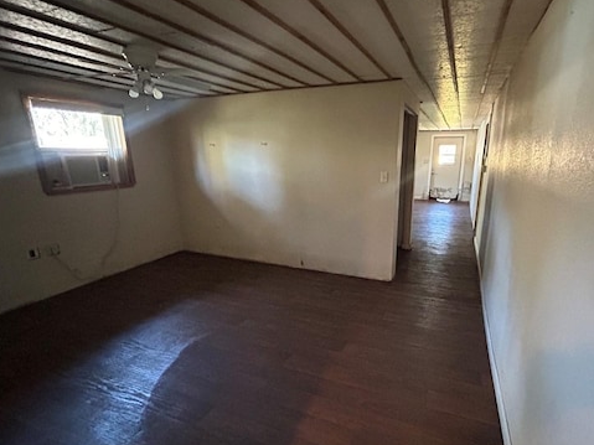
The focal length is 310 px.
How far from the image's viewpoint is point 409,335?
93.8 inches

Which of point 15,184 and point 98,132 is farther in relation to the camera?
point 98,132

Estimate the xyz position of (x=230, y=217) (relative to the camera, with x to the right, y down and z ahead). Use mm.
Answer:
(-900, -49, 4523)

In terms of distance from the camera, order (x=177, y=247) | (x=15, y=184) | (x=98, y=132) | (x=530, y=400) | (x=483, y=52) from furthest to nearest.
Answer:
(x=177, y=247)
(x=98, y=132)
(x=15, y=184)
(x=483, y=52)
(x=530, y=400)

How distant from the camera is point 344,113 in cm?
346

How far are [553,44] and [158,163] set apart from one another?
445 centimetres

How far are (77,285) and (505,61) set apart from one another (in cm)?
476

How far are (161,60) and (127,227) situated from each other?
7.68 feet

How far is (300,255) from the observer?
4.07 metres

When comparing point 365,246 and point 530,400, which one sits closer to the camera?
point 530,400

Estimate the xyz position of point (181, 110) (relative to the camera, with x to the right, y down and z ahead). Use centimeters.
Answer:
(-152, -149, 454)

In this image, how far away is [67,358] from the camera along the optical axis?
7.82ft

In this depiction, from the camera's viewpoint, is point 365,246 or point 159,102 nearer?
point 365,246

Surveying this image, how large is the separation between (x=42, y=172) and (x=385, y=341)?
3.61m

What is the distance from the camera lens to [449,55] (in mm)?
2329

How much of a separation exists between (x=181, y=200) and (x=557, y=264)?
4.71 m

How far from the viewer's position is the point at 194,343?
2.46 m

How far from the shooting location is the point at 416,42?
211 centimetres

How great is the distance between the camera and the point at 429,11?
64.9 inches

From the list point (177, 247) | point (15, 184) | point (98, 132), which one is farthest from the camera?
point (177, 247)

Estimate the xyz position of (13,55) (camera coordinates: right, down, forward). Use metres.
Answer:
(-2.11, -1.24, 2.68)

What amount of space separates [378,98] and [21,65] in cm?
317

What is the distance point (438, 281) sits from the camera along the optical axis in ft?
11.2
